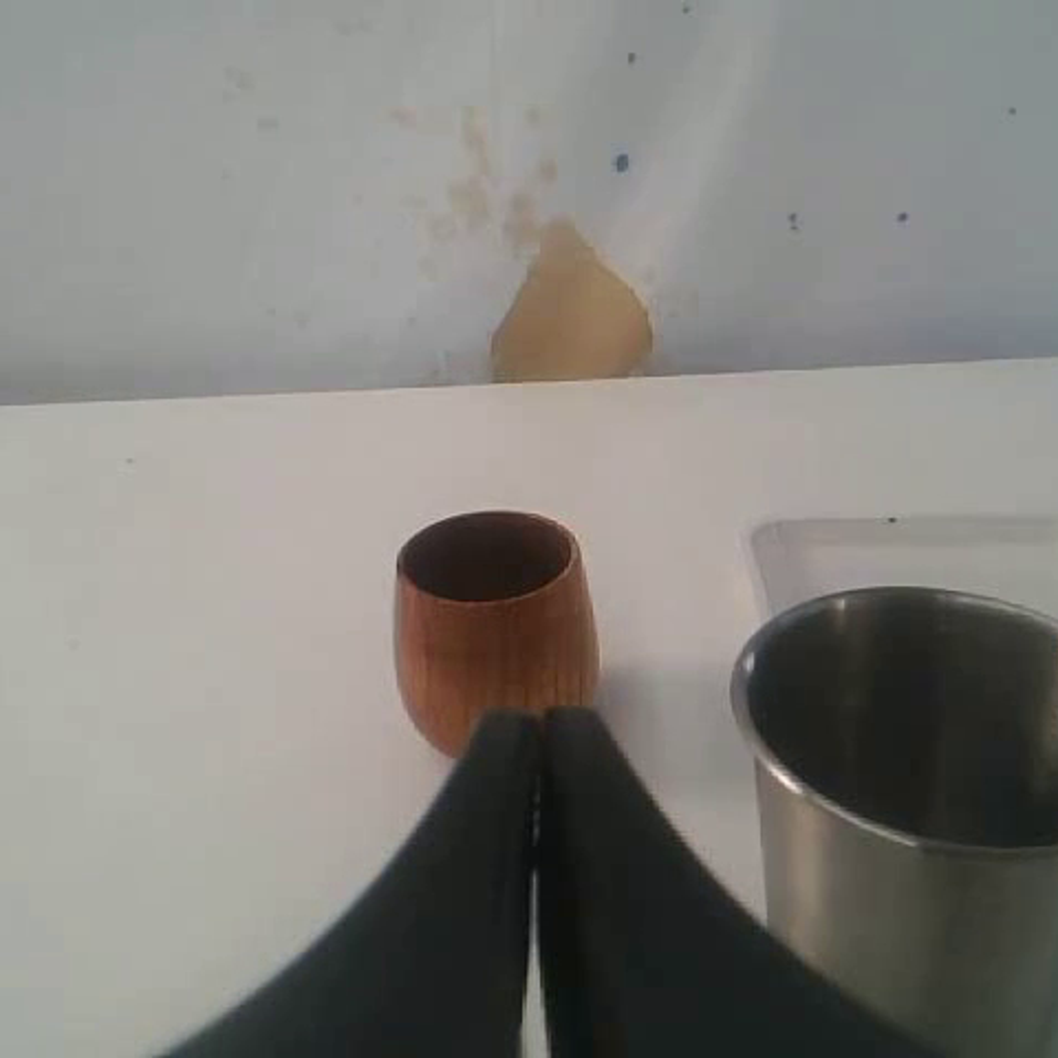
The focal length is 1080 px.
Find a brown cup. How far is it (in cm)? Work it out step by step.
Position in the image: (494, 627)
Edge pixels: (395, 648), (589, 607)
Size in pixels = √((589 − 395)² + (648 − 607)²) = 198 px
Actual size ≈ 6.9 cm
Depth = focal length × actual size / size in pixels = 1080 × 6.9 / 198 = 37.6 cm
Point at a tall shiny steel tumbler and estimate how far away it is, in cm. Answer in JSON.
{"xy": [966, 761], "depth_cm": 31.9}
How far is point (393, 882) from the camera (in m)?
0.08
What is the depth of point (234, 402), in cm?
71.5
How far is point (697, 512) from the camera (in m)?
0.56
